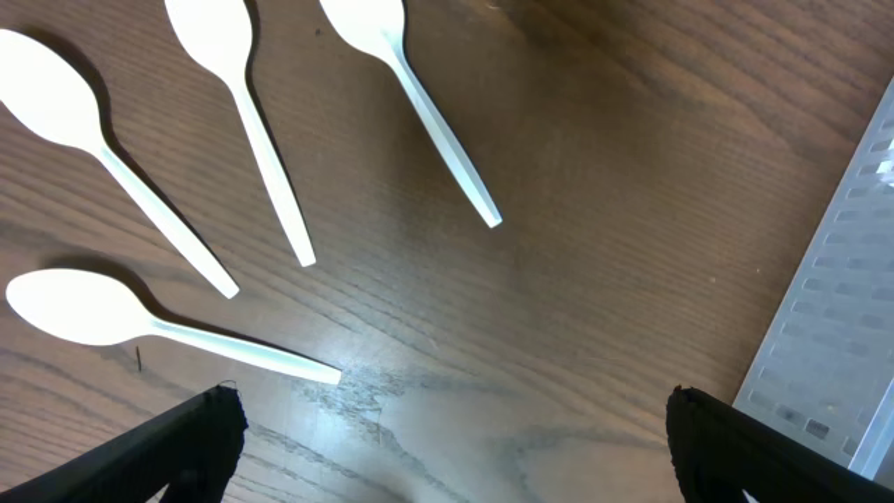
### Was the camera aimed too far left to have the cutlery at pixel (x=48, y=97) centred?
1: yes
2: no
2

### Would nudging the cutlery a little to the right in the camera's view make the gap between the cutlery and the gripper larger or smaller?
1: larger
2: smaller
2

